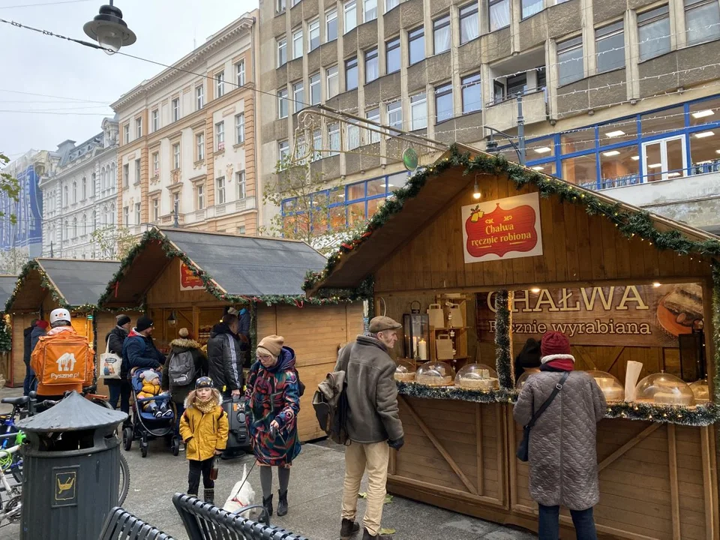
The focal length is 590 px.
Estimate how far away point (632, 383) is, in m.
5.451
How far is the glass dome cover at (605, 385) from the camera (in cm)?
494.9
